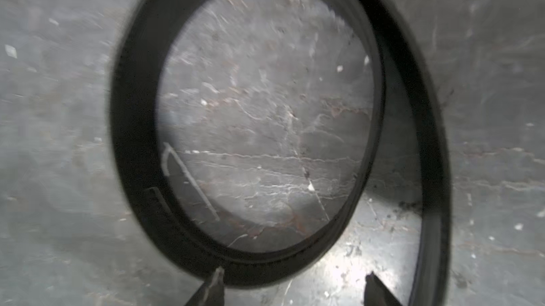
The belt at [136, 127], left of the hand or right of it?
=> Left
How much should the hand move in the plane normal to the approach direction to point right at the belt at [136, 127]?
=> Left: 0.122 m, up: 0.030 m
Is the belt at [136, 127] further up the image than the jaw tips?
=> Yes
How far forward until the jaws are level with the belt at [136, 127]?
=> About 0.096 m
